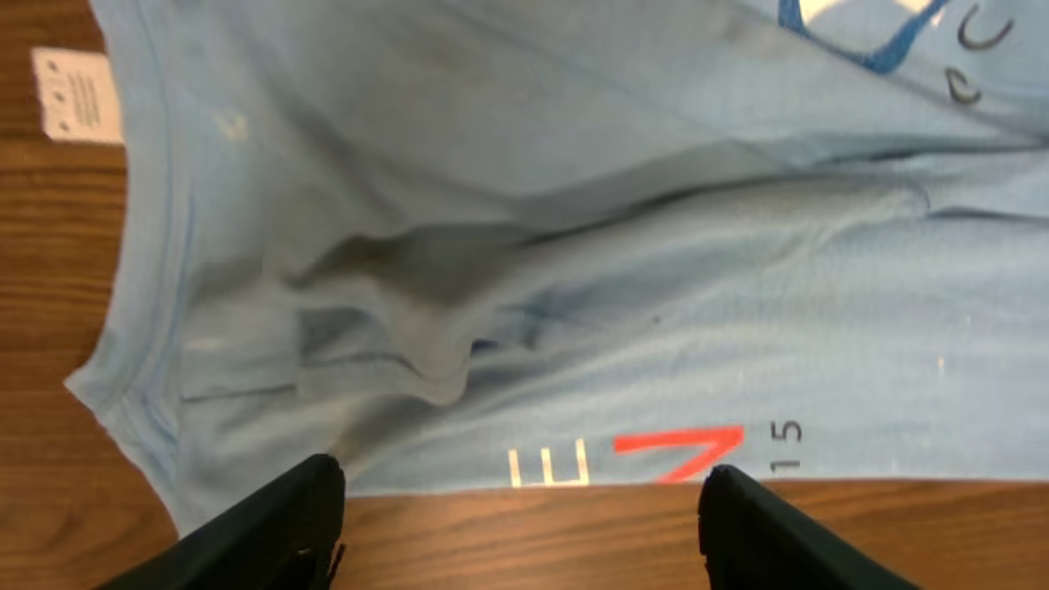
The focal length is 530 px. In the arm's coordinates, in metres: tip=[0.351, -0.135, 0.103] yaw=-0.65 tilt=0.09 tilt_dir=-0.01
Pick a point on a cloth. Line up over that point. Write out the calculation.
Cloth: pixel (554, 243)
Spot straight below the gripper: (504, 284)
Error right in the picture ≈ 0.017 m
Error up in the picture ≈ 0.014 m
Picture right, in the arm's axes = (cos(yaw), sin(yaw)) = (cos(-0.65), sin(-0.65)) = (0.796, -0.605)
Picture up, in the arm's axes = (-sin(yaw), cos(yaw)) = (0.605, 0.796)
Move = error right × picture right + error up × picture up = 0.017 × (0.796, -0.605) + 0.014 × (0.605, 0.796) = (0.022, 0.001) m
New position = tip + move = (0.351, -0.135) + (0.022, 0.001) = (0.373, -0.134) m
Length of the move = √(0.022² + 0.001²) = 0.022 m
Lined up before moving (within 0.02 m)? 0.022 ≥ 0.02, so no
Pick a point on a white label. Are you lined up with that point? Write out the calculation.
White label: pixel (74, 74)
Spot straight below the gripper: (504, 284)
Error right in the picture ≈ -0.131 m
Error up in the picture ≈ 0.066 m
Picture right, in the arm's axes = (cos(yaw), sin(yaw)) = (cos(-0.65), sin(-0.65)) = (0.796, -0.605)
Picture up, in the arm's axes = (-sin(yaw), cos(yaw)) = (0.605, 0.796)
Move = error right × picture right + error up × picture up = -0.131 × (0.796, -0.605) + 0.066 × (0.605, 0.796) = (-0.064, 0.132) m
New position = tip + move = (0.351, -0.135) + (-0.064, 0.132) = (0.287, -0.003) m
Length of the move = √((-0.064)² + 0.132²) = 0.147 m
Lined up (within 0.02 m)? 0.147 ≥ 0.02, so no
